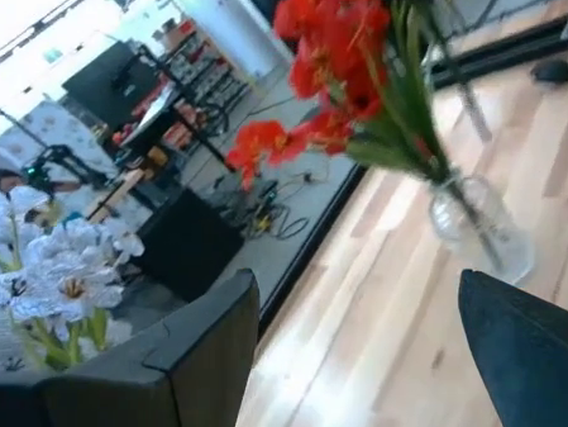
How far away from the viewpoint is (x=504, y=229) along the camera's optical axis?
336 mm

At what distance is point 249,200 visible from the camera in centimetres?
346.9

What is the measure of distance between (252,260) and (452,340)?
241.6 cm

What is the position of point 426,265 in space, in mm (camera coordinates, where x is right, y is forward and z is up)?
(165, 458, -60)

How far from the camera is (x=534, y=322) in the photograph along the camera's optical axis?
7.0cm

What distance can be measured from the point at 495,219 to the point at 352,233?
284 millimetres

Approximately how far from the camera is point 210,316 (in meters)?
0.079

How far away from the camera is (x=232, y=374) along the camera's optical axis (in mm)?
85

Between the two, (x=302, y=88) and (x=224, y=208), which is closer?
(x=302, y=88)

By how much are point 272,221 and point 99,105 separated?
1.502m

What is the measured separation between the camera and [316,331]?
0.513 meters

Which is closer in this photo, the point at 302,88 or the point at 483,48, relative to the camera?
the point at 302,88

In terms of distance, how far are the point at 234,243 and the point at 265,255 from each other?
1.286 feet

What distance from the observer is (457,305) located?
39.3 cm

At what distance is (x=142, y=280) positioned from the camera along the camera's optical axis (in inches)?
124.22

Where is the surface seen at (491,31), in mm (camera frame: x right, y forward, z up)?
(385, 724, 339)

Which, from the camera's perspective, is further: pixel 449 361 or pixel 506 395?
pixel 449 361

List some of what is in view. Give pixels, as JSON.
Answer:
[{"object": "clear vase", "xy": [480, 224]}]
